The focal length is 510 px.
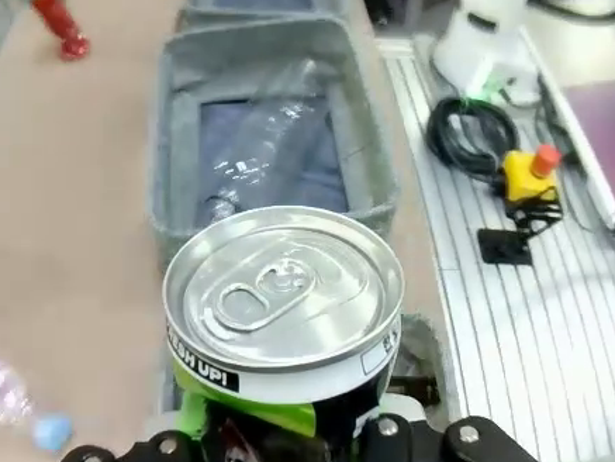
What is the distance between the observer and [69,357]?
1.388 feet

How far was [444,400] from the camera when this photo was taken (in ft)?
1.22

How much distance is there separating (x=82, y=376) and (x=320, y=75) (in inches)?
17.39

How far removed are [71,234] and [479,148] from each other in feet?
2.06

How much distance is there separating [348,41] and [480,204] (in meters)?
0.34

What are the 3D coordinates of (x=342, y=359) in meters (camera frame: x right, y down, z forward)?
(0.008, 0.027, 0.103)

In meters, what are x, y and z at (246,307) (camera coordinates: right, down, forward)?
(-0.013, 0.017, 0.111)

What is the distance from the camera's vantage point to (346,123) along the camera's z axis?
0.58 m

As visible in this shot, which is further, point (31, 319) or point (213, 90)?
point (213, 90)

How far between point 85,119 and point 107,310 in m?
0.28

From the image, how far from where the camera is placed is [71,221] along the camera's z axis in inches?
19.93

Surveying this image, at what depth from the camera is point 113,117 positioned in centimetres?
59.8

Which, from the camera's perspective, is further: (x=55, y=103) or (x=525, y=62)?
(x=525, y=62)

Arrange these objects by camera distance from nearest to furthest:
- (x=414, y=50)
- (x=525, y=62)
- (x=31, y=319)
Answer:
1. (x=31, y=319)
2. (x=525, y=62)
3. (x=414, y=50)

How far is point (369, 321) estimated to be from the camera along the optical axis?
109 millimetres

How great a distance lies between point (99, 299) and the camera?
1.509 ft

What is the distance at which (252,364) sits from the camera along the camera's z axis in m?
0.10
